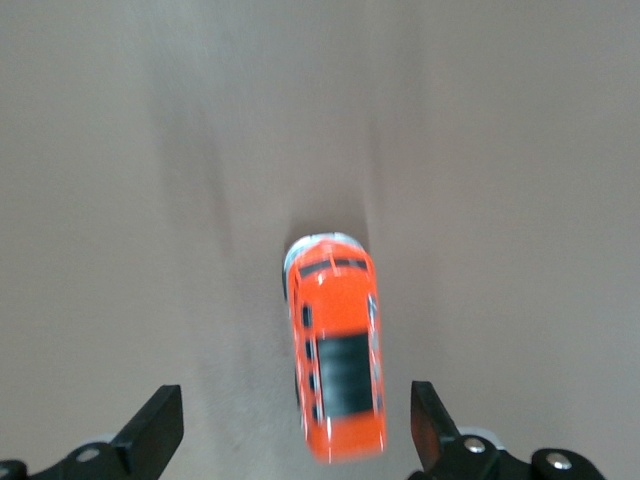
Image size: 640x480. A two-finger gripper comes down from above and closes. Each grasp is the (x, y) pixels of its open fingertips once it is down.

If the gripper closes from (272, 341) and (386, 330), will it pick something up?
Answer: Yes

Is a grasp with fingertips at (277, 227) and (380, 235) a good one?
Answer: No

